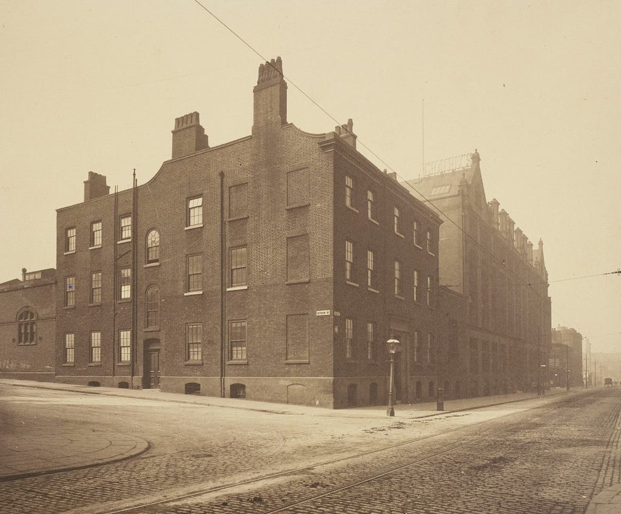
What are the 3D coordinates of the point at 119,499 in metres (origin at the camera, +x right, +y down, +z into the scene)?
(-2.67, 3.39, 8.46)

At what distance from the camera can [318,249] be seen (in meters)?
27.6

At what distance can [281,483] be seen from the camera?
9.59 m

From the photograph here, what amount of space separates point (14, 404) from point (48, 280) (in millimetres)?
20759

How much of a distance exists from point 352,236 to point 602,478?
64.8ft

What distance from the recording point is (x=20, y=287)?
42469 mm

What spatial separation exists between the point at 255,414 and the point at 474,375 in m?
30.5

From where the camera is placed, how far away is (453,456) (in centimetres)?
1275

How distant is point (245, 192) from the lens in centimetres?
3053

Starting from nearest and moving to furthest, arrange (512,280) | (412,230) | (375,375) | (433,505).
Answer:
(433,505) → (375,375) → (412,230) → (512,280)

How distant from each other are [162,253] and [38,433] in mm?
19988

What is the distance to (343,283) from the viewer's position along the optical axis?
28.0m

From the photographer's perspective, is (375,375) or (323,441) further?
(375,375)

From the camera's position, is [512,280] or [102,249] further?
[512,280]

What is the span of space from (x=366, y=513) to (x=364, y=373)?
861 inches

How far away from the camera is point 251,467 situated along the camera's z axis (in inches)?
443

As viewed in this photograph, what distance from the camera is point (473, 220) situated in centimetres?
5156

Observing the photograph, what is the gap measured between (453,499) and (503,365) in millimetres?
55448

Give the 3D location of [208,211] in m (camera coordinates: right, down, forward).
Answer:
(-5.36, -2.39, 31.73)

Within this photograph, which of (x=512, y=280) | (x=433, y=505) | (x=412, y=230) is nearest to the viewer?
(x=433, y=505)

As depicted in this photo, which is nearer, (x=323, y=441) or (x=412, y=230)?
(x=323, y=441)

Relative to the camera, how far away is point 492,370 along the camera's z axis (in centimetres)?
5519

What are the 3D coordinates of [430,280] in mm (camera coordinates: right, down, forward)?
(7900, 1560, 39906)
